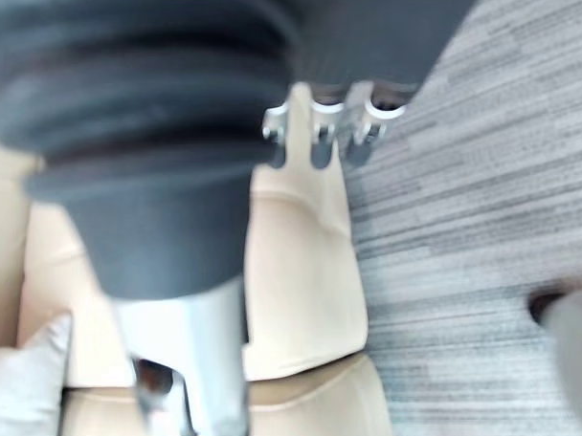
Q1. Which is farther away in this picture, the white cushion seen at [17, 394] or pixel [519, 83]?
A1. Pixel [519, 83].

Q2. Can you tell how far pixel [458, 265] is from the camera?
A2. 56.0 cm.

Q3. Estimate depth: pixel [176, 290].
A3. 5.3 cm.

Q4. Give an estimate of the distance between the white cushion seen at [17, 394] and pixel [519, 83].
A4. 97.1 cm.

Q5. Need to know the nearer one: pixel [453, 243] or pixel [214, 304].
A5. Pixel [214, 304].

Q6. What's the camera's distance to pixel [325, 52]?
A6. 7.0 cm.

